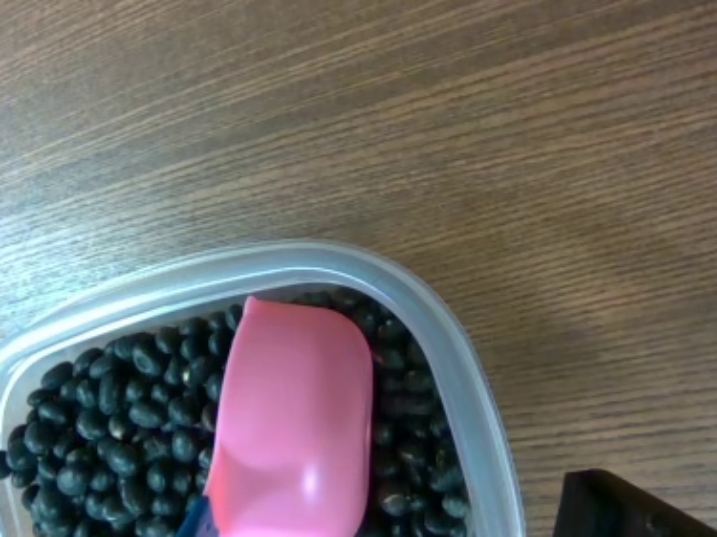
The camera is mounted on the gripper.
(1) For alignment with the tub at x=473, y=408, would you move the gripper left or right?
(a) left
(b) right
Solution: b
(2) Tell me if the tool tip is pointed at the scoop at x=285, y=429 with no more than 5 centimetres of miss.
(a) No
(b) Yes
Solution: b
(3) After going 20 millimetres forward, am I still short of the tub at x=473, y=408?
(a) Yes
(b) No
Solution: a
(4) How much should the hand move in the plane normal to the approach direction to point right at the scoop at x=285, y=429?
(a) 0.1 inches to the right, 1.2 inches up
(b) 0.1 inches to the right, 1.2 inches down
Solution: b
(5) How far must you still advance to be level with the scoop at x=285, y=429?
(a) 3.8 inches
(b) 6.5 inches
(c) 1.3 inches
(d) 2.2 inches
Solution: d
